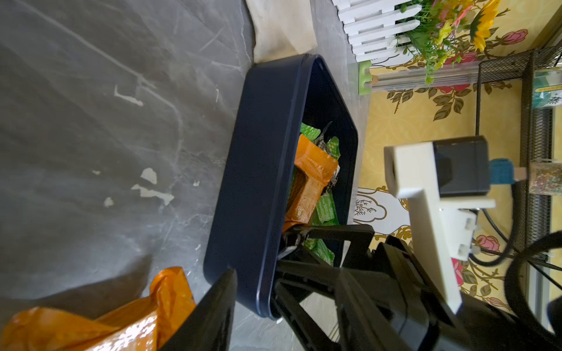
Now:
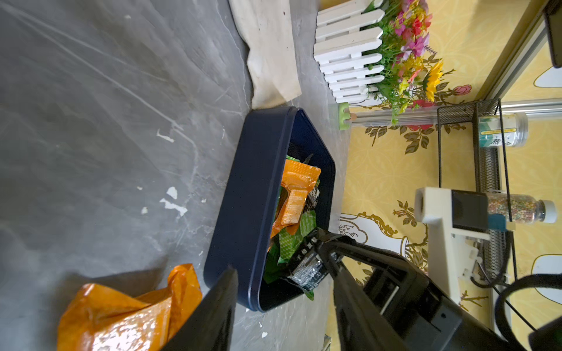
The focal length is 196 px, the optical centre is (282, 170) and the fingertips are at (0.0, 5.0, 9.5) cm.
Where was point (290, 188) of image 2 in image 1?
[306, 174]
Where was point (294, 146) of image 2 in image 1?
[310, 113]
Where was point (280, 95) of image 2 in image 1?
[291, 45]
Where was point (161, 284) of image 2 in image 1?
[145, 291]
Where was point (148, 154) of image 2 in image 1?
[104, 124]
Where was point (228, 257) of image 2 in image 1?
[231, 251]
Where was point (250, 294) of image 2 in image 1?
[259, 298]
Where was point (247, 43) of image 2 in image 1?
out of view
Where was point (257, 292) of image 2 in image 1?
[268, 296]
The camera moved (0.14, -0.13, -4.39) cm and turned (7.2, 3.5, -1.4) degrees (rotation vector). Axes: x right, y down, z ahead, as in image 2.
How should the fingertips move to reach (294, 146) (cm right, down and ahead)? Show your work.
Same point in image 1: (310, 113)
Lens distortion: small
Without the rotation = (310, 113) rotated by (-7.2, -3.5, 1.4) degrees = (298, 140)
Shift in y = 140 - 146 = -6 px, too small to triangulate
Depth by eye: about 29.5 cm
Right of the camera: about 1.9 cm
Down from the camera: about -3.4 cm
Offset = (right, down, depth) - fingertips = (1.9, -3.4, 29.5) - (0.0, 5.0, 9.5) = (1.9, -8.4, 20.0) cm
Between the fingers? no
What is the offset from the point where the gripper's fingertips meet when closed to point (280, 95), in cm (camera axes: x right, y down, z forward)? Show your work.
Same point in image 1: (291, 45)
Lens distortion: small, but non-square pixels can throw off triangulation
Depth by eye: about 26.6 cm
Right of the camera: about -0.2 cm
Down from the camera: about -9.6 cm
Offset = (right, down, depth) - fingertips = (-0.2, -9.6, 26.6) - (0.0, 5.0, 9.5) = (-0.2, -14.6, 17.1) cm
Between the fingers? no
